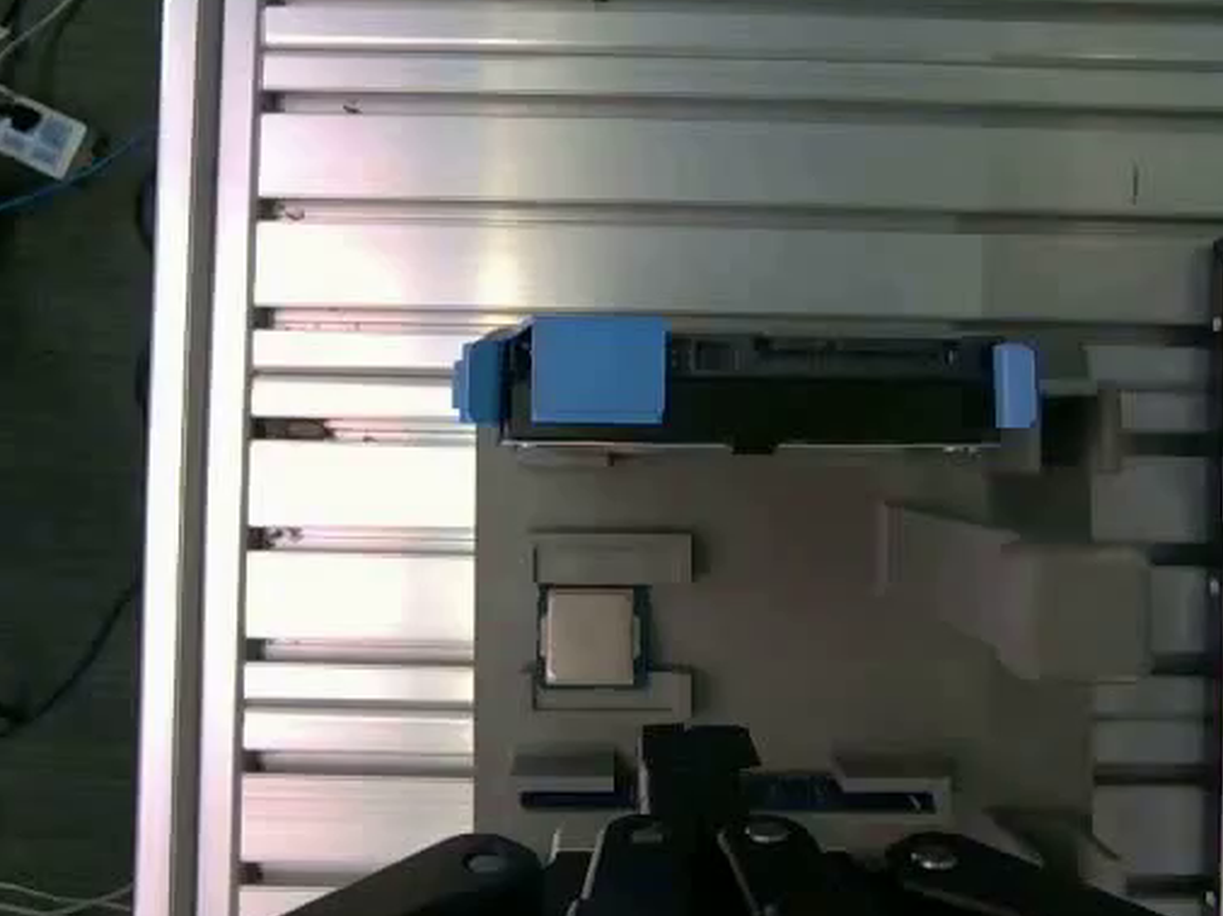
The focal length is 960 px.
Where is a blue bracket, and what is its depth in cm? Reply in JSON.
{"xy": [1016, 390], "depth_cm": 18.3}
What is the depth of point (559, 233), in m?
0.350
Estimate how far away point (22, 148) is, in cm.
117.5
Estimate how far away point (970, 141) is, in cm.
35.0
